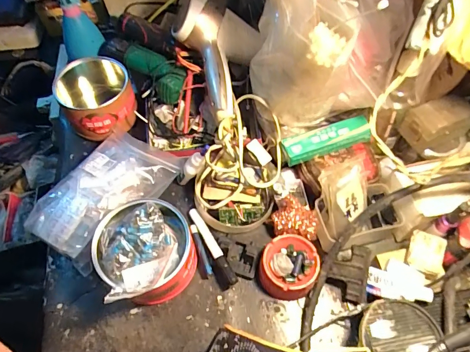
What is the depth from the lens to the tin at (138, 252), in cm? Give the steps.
Edge pixels: (90, 252), (197, 252)
Actual size parallel to the image plane ≈ 15.0 cm
Apparent size = 197 − 90 = 107 px
Focal length ≈ 370 px
Distance from the camera = focal length × actual size ÷ apparent size = 370 × 15.0 ÷ 107 = 51.9 cm
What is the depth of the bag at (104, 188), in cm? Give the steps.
Edge pixels: (49, 245), (157, 148)
Actual size parallel to the image plane ≈ 23.2 cm
Apparent size = √((157 − 49)² + (245 − 148)²) = 145 px
Distance from the camera = focal length × actual size ÷ apparent size = 370 × 23.2 ÷ 145 = 59.2 cm
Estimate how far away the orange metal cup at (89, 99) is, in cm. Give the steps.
Edge pixels: (96, 56), (96, 141)
Actual size parallel to the image plane ≈ 15.7 cm
Apparent size = 141 − 56 = 85 px
Distance from the camera = focal length × actual size ÷ apparent size = 370 × 15.7 ÷ 85 = 68.3 cm
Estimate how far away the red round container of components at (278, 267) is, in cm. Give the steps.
Edge pixels: (289, 234), (289, 300)
Actual size parallel to the image plane ≈ 9.6 cm
Apparent size = 300 − 234 = 66 px
Distance from the camera = focal length × actual size ÷ apparent size = 370 × 9.6 ÷ 66 = 53.8 cm
